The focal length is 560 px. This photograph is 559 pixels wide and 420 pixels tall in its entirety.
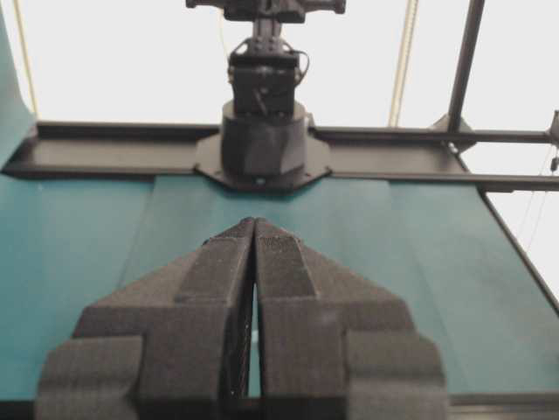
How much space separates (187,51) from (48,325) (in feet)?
2.185

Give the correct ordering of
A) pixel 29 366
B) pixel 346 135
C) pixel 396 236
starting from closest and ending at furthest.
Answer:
pixel 29 366, pixel 396 236, pixel 346 135

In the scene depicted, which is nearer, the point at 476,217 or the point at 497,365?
the point at 497,365

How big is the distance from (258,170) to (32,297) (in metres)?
0.310

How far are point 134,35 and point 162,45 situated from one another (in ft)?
0.173

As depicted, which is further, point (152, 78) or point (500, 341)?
point (152, 78)

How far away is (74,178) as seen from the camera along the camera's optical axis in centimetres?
74.4

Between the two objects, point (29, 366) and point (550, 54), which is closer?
point (29, 366)

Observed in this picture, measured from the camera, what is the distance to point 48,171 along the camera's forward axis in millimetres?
742

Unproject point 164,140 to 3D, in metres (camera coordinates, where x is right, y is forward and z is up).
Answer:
(-0.161, 0.858, 0.102)

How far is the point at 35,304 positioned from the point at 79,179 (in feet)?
0.834

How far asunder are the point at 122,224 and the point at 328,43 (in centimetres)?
57.9

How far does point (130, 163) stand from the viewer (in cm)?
78.8

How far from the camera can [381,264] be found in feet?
1.930

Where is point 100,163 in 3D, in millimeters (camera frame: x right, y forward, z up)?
(-239, 784, 61)

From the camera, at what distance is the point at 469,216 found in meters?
0.693

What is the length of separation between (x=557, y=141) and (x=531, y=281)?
445 millimetres

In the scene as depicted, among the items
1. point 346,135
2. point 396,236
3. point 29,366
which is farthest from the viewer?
point 346,135

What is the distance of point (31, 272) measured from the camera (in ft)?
1.870

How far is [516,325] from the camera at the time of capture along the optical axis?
1.713 feet

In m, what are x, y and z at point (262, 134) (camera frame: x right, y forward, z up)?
(-0.008, 0.685, 0.089)

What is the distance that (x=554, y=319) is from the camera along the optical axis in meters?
0.531

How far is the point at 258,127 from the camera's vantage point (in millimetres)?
680
